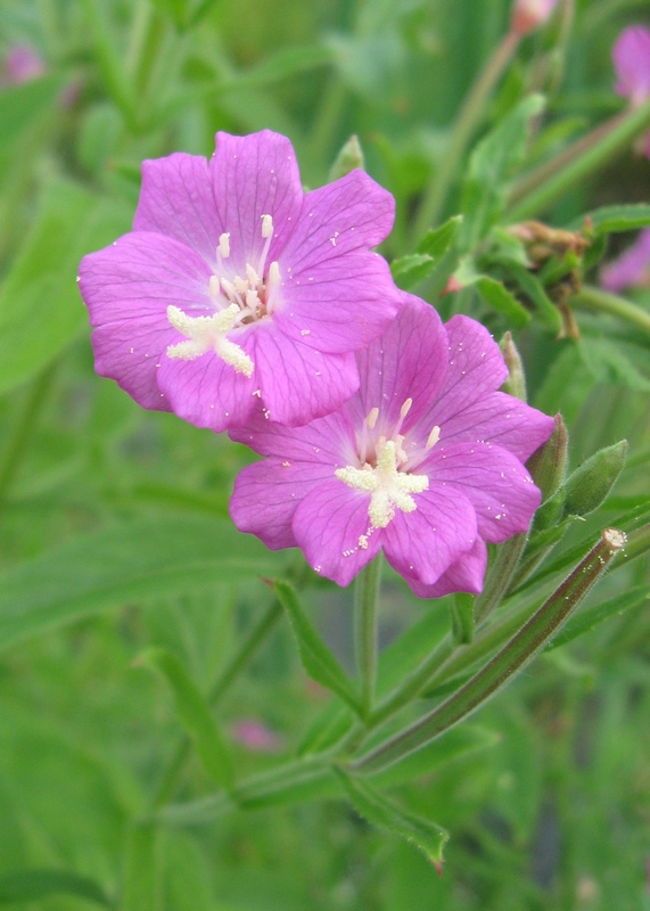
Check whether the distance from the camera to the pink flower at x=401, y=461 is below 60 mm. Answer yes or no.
no
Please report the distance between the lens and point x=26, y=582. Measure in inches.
5.9
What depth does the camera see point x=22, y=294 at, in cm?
15.3
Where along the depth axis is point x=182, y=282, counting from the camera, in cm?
12.2
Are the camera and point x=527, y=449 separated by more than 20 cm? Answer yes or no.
no
